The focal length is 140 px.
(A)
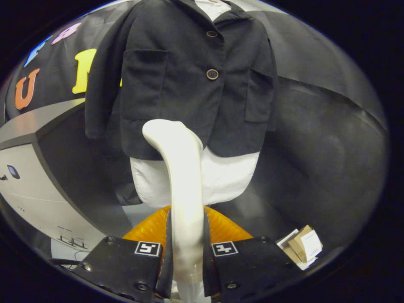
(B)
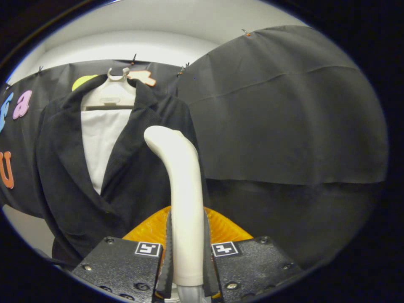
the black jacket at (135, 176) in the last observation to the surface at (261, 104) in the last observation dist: 42.0 centimetres.
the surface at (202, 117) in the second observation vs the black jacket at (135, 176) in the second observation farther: The surface at (202, 117) in the second observation.
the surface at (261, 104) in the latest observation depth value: 38.2 centimetres.
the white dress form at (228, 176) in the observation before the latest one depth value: 33.6 centimetres.
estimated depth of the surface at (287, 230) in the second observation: 29.0 centimetres.
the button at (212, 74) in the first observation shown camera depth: 20.0 centimetres.
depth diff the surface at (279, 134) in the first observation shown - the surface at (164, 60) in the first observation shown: 35.7 centimetres.
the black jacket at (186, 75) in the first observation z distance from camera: 18.7 centimetres.
